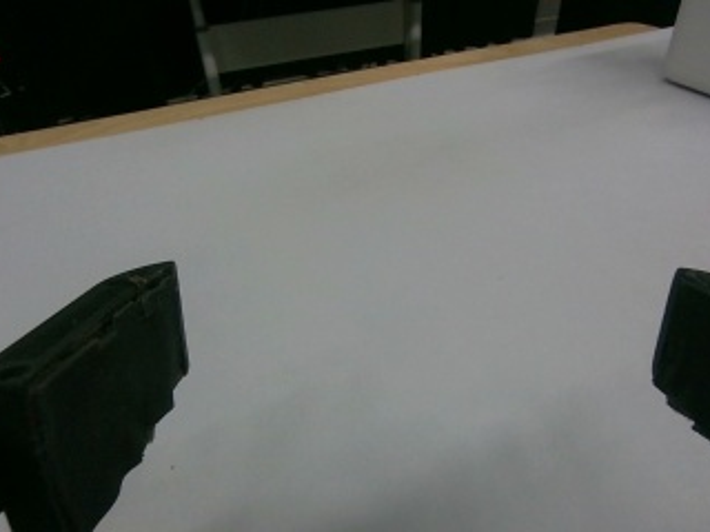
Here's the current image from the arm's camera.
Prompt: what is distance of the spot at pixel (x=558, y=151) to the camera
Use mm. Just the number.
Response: 322

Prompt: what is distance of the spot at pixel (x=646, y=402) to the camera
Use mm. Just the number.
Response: 170

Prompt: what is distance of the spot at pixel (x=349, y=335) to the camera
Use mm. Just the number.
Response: 204

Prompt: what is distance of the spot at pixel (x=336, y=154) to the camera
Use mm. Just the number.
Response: 334

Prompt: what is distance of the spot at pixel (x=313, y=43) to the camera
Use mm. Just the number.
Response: 1728

